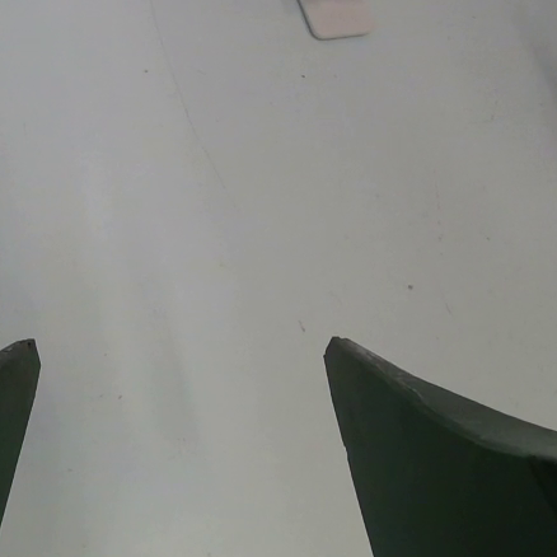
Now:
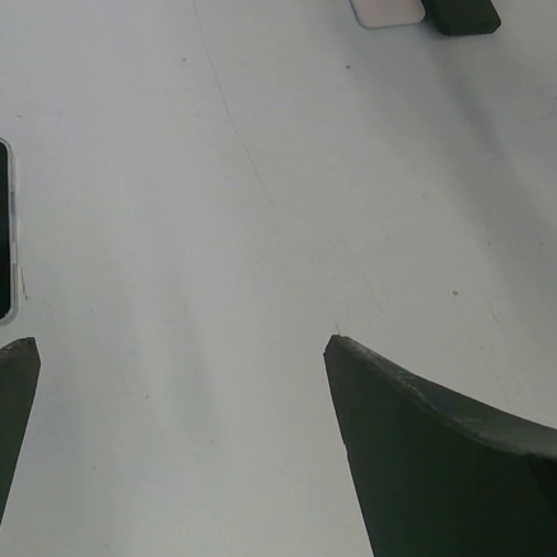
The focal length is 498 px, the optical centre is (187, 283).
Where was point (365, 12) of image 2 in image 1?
[317, 23]
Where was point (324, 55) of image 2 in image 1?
[280, 65]
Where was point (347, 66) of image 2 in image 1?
[302, 75]
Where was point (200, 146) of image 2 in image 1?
[164, 154]
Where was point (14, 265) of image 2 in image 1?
out of view
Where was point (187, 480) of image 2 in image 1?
[161, 476]
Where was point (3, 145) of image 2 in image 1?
out of view
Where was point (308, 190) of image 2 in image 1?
[269, 193]
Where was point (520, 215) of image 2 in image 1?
[467, 212]
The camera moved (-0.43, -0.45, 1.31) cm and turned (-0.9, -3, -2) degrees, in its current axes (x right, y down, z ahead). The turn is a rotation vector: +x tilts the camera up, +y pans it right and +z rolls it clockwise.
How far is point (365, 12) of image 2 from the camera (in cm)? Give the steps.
Match in image 1: (317, 23)
Lens distortion: small
Corrected for the turn = (317, 23) rotated by (0.9, 3, 2) degrees = (356, 14)
Disparity in x = 356 − 365 = -9 px, too small to triangulate
Depth by eye ≈ 46.7 cm
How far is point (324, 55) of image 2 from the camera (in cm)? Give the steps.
Match in image 1: (280, 65)
Lens distortion: small
Corrected for the turn = (280, 65) rotated by (0.9, 3, 2) degrees = (316, 57)
Disparity in x = 316 − 324 = -8 px, too small to triangulate
Depth by eye ≈ 45.3 cm
